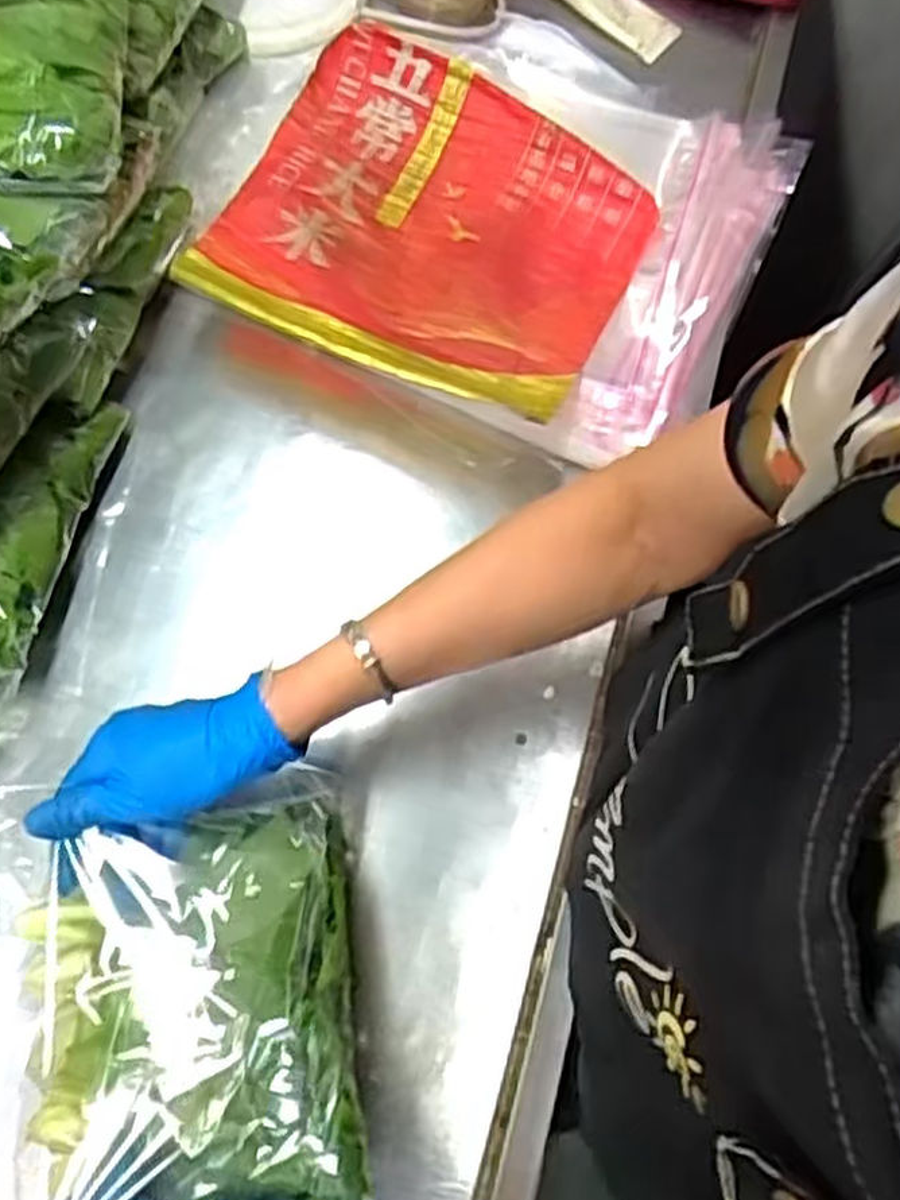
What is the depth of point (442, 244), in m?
0.66
